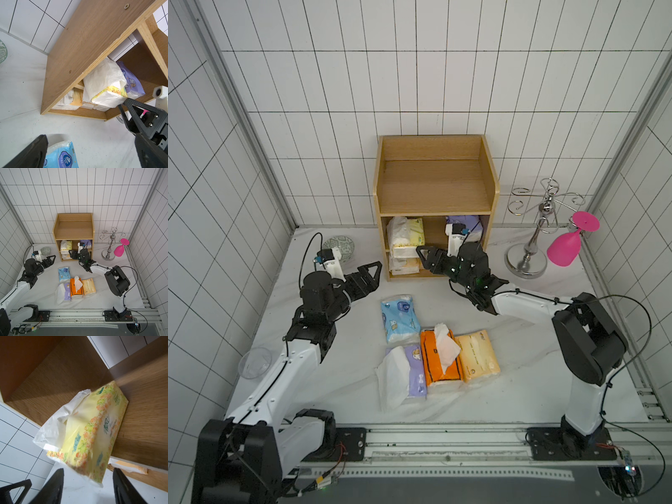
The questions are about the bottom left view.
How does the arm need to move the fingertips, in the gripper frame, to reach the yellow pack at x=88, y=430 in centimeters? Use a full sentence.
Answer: For the jaws to reach the yellow pack at x=88, y=430, they need to travel 0.1cm left, 3.0cm up and 2.8cm forward.
